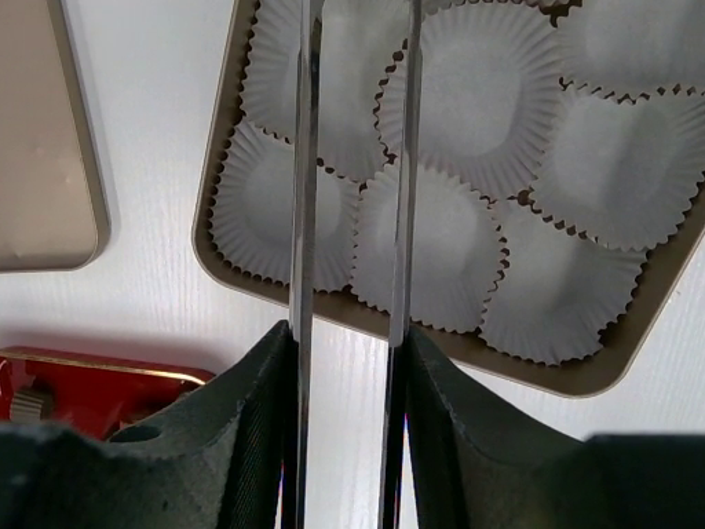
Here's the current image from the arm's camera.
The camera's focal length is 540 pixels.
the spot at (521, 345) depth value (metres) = 0.243
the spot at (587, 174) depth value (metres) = 0.228
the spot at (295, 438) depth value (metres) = 0.126
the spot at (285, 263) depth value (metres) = 0.252
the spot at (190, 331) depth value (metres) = 0.294
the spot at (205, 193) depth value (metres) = 0.219
